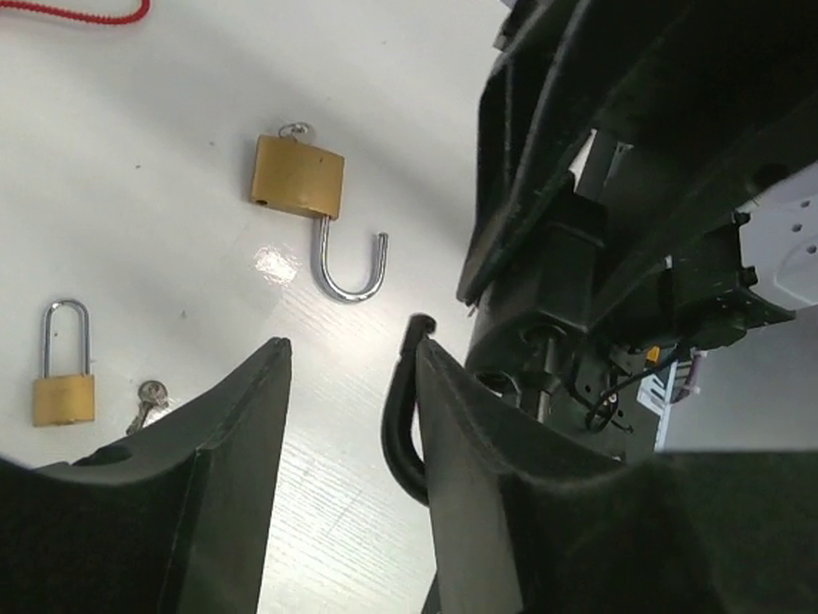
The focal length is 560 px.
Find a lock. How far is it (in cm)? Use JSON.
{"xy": [298, 178], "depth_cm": 40.4}
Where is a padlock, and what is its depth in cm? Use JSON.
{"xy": [63, 398], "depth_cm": 30.5}
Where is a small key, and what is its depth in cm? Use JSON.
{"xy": [152, 392], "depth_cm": 33.2}
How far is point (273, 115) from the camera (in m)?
0.433
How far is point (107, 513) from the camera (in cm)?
4.7
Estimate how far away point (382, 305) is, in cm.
42.3
